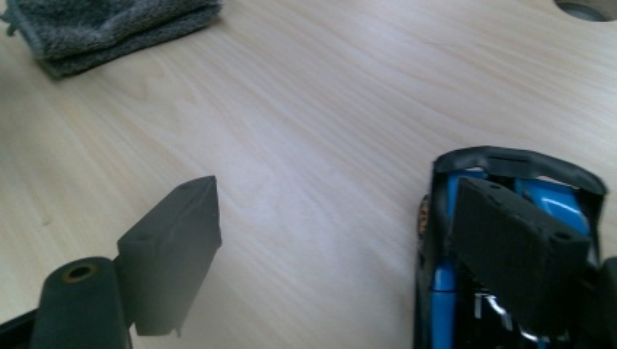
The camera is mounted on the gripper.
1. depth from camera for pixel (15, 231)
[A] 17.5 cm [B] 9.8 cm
A
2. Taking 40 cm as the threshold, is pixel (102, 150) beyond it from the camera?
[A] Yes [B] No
B
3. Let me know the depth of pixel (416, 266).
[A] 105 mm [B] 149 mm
B
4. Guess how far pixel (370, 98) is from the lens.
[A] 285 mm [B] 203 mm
B
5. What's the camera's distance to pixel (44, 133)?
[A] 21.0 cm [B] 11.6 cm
A
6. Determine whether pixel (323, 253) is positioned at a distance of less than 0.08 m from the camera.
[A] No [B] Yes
A
